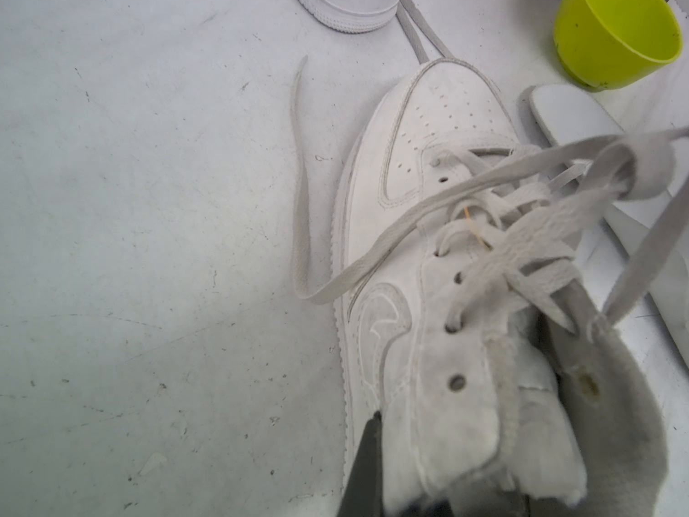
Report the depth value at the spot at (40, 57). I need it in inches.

7 inches.

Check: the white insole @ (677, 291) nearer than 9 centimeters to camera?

No.

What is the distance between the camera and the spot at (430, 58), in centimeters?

23 centimeters.

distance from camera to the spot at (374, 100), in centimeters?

21 centimeters.

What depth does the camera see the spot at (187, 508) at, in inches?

5 inches.

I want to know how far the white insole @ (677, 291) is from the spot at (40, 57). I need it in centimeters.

40 centimeters.

